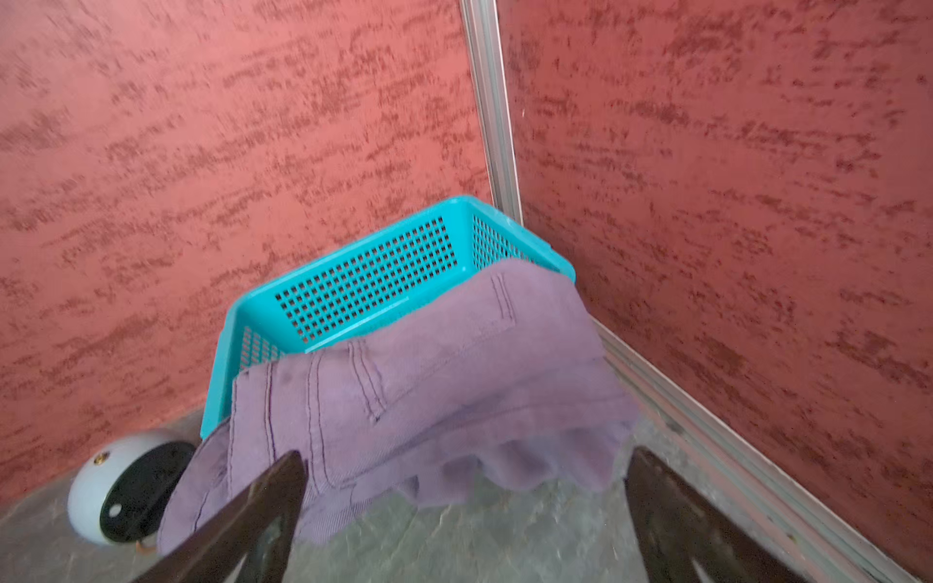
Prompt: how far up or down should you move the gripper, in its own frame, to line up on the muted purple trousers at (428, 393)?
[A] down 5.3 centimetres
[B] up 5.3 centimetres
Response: [A]

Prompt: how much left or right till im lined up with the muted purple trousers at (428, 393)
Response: left 2.0 centimetres

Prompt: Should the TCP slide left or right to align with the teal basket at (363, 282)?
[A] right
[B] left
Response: [B]

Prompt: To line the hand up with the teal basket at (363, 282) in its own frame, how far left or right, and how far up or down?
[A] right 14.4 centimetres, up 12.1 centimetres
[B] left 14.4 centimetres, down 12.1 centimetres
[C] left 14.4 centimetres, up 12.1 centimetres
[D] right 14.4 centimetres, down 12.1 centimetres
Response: [B]

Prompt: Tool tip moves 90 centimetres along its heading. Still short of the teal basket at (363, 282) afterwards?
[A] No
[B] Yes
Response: [A]

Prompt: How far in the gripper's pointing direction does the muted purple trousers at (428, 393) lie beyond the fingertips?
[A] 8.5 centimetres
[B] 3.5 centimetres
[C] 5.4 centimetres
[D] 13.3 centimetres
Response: [A]

